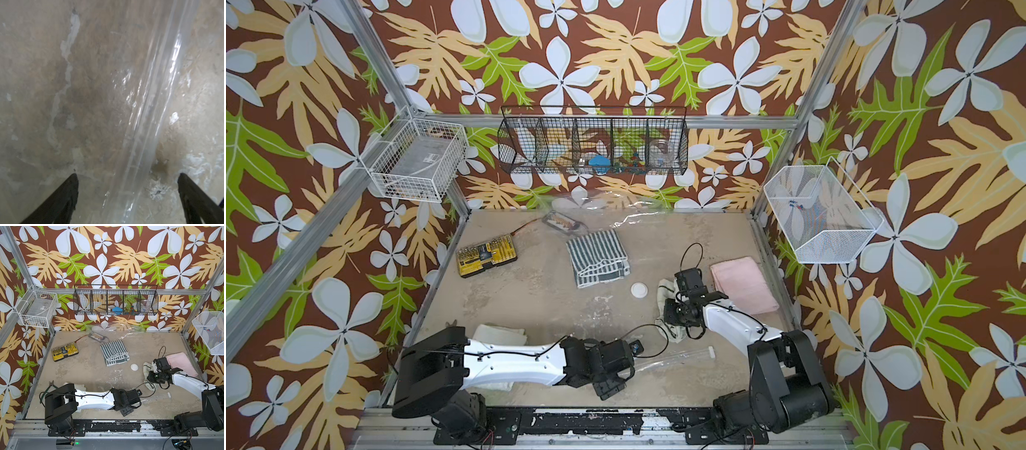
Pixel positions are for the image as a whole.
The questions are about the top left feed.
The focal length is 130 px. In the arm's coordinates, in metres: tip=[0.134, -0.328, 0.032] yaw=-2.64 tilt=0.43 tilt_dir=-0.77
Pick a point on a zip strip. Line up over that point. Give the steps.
Zip strip: at (161, 77)
Going straight down, the gripper lands at: (133, 165)
Gap right in the image: about 0.025 m
Gap up in the image: about 0.075 m
Image right, in the arm's axes = (cos(yaw), sin(yaw)) = (cos(-2.64), sin(-2.64)) = (-0.877, -0.481)
Image up, in the arm's axes = (-sin(yaw), cos(yaw)) = (0.481, -0.877)
Move = gap right * image right + gap up * image up = 0.025 * (-0.877, -0.481) + 0.075 * (0.481, -0.877) = (0.014, -0.078) m
Target = tip + move = (0.134, -0.328) + (0.014, -0.078) = (0.148, -0.406) m
Length of the move = sqrt(0.014^2 + (-0.078)^2) = 0.079 m
Lined up to begin with (within 0.02 m)? 0.079 >= 0.02, so no
